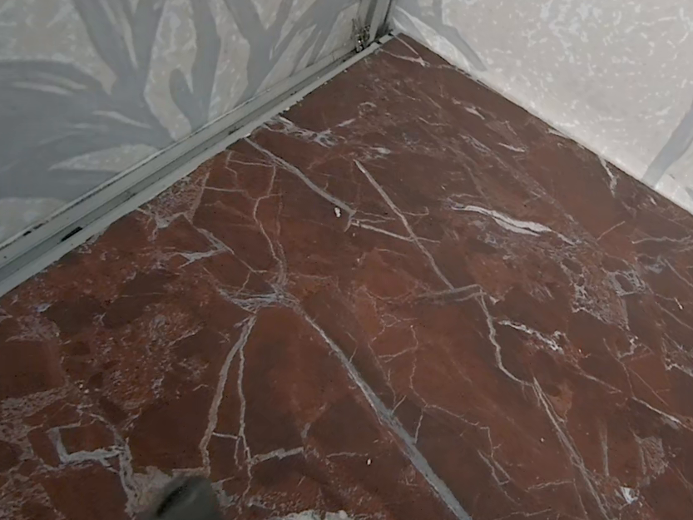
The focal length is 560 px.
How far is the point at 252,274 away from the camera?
40.2cm

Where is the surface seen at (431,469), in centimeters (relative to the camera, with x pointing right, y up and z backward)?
(5.3, -11.5, -34.5)

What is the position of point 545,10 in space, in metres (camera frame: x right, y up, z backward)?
(0.223, 0.265, -0.580)

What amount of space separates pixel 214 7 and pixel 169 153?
0.395 ft

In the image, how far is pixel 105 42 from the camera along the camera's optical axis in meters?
0.409

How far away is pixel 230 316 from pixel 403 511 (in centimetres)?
15.0

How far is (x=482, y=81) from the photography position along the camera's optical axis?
0.671 meters

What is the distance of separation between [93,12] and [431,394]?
30.9cm

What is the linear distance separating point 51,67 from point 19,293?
12.7 centimetres

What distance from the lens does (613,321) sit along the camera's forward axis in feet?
1.460

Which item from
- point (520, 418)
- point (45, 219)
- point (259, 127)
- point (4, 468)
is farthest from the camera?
point (259, 127)

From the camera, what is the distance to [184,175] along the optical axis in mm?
441

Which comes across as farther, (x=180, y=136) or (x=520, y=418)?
(x=180, y=136)

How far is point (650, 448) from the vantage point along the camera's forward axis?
0.379 metres

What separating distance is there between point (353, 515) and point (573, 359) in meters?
0.196

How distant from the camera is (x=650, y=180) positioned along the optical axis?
0.618 meters

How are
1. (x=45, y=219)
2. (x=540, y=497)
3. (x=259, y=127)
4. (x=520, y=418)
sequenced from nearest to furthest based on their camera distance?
(x=540, y=497) < (x=520, y=418) < (x=45, y=219) < (x=259, y=127)

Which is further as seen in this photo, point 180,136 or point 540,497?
point 180,136

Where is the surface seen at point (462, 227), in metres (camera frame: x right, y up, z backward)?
(0.101, 0.026, -0.474)

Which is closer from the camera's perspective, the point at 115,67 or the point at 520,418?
the point at 520,418

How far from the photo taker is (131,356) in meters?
0.355

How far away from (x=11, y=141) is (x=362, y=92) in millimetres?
279

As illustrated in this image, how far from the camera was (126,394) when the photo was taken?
0.342m
